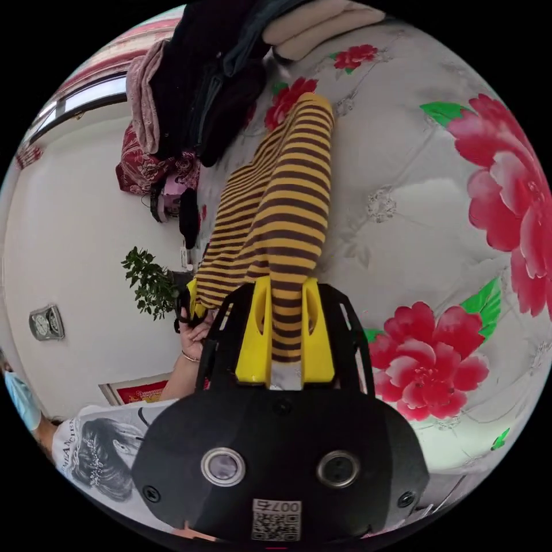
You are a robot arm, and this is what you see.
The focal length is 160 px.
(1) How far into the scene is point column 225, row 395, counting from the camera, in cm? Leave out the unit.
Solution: 4.7
